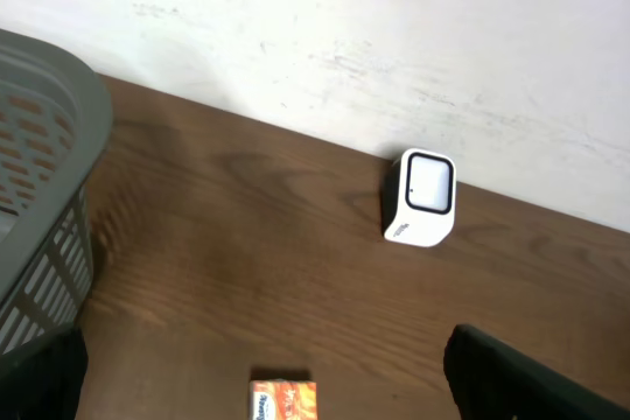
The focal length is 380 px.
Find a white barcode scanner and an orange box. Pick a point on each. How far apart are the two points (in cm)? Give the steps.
White barcode scanner: at (419, 186), depth ≈ 53.5 cm
Orange box: at (285, 400), depth ≈ 40.5 cm
Gap in the image plane ≈ 31.0 cm
Depth gap = 53.5 − 40.5 = 13.0 cm
Straight-line distance = √(gap in the image plane² + depth gap²) = √(31.0² + 13.0²) = 33.6 cm
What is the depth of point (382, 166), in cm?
63.9
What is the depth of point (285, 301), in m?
0.490
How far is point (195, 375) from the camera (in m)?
0.427
